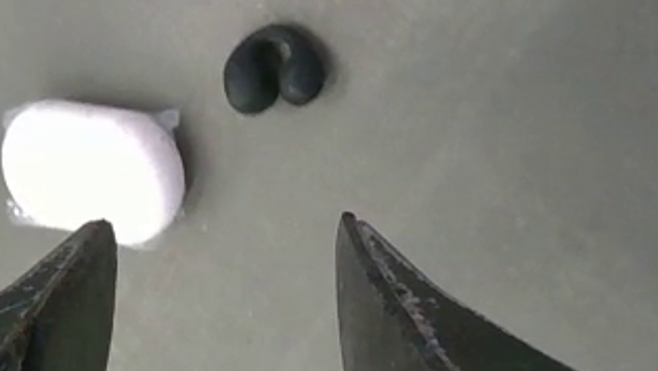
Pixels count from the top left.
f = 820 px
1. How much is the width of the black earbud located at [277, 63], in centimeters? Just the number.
1.8
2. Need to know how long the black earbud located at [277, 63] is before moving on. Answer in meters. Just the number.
0.025
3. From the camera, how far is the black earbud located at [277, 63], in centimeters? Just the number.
21.5
